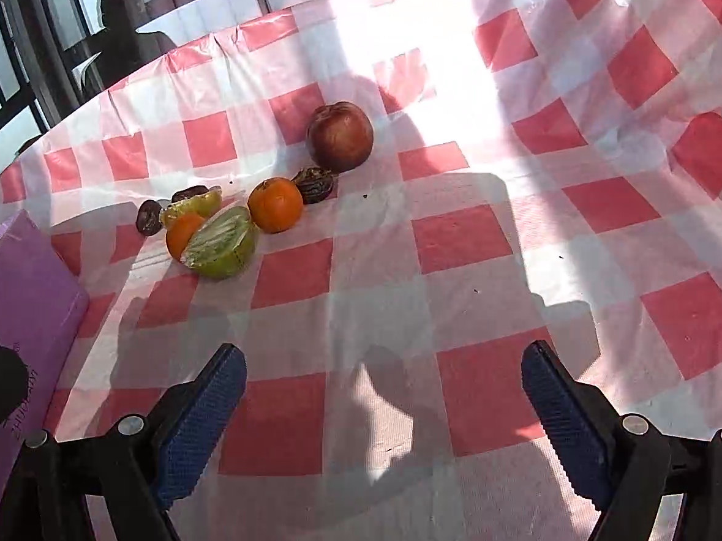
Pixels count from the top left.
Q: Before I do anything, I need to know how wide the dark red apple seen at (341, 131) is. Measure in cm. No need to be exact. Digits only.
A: 6
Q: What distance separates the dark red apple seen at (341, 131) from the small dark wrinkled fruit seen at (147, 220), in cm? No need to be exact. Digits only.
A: 23
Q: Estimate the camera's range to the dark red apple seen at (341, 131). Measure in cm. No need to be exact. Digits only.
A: 32
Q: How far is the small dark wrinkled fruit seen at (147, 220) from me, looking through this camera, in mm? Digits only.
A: 345
